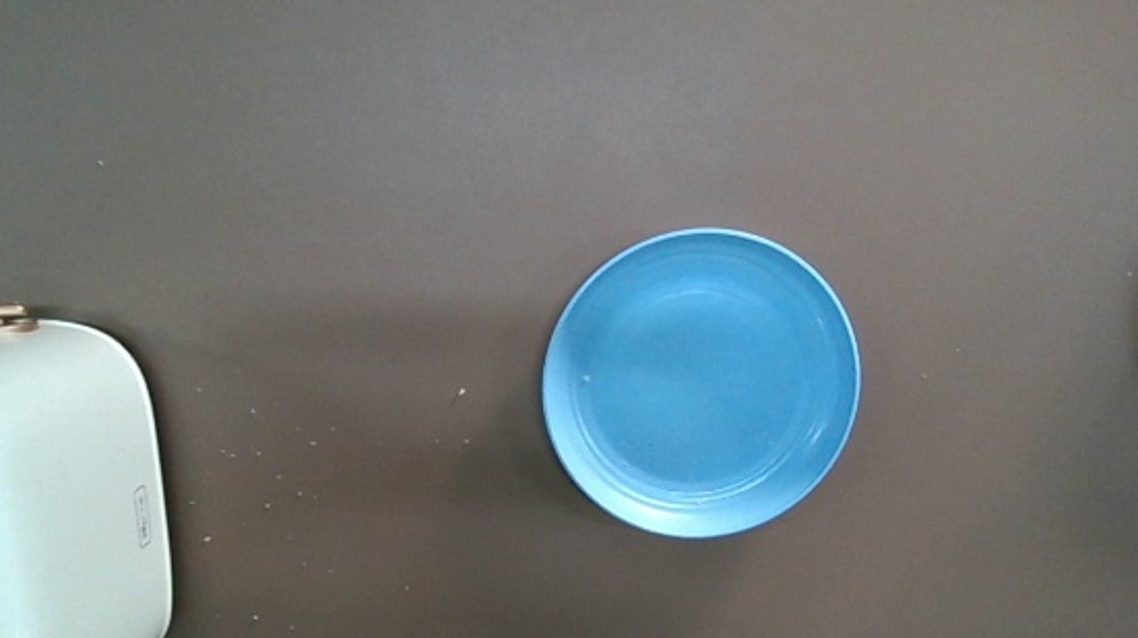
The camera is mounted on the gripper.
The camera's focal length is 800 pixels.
Question: To push the toaster off the farther of the photo's left and right edges, which side of it do I poke, right or left?
Answer: Left

Question: For someone standing behind the camera and looking the same way, is the toaster to their left or right?
Answer: Left

